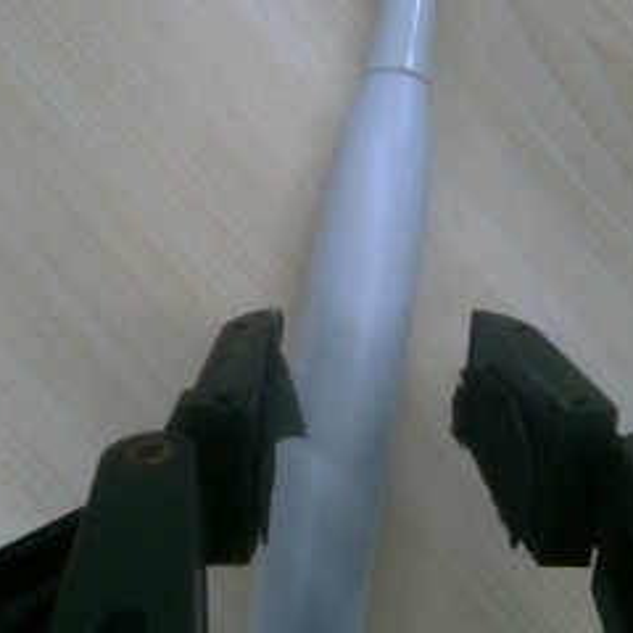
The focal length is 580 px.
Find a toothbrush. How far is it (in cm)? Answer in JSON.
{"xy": [352, 349], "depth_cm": 10.9}
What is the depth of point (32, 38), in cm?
14.4
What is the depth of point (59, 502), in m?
0.140
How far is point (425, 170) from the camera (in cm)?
13.9
